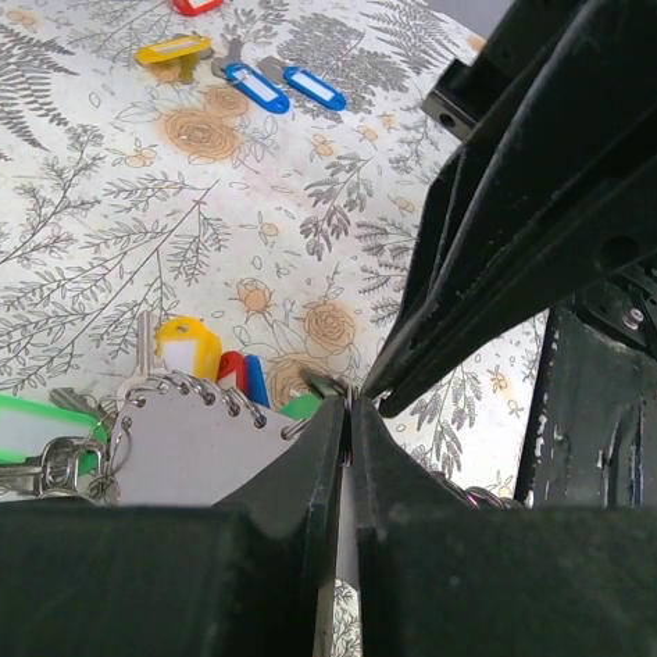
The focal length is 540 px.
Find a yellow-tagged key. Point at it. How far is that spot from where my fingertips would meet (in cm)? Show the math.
Where the fingertips would meet: at (345, 408), depth ≈ 14.9 cm
Yellow-tagged key: at (190, 350), depth ≈ 22.0 cm
Forward = object depth − fingertip depth = 22.0 − 14.9 = 7.1 cm
Right of the fingertips ≈ -6.5 cm
Down from the fingertips ≈ -1.4 cm
Straight-line distance = √(forward² + right² + down²) = √(7.1² + (-6.5)² + (-1.4)²) = 9.7 cm
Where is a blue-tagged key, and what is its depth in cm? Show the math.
Position in the image: (242, 75)
Edge pixels: (228, 65), (287, 111)
Span in the image = √((287 − 228)² + (111 − 65)²) = 75 px
Actual span ≈ 4.7 cm
Distance from the camera = focal length × actual span / span in the image = 540 × 4.7 / 75 = 33.8 cm
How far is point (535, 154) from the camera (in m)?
0.112
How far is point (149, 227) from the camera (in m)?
0.256
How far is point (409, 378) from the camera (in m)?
0.149
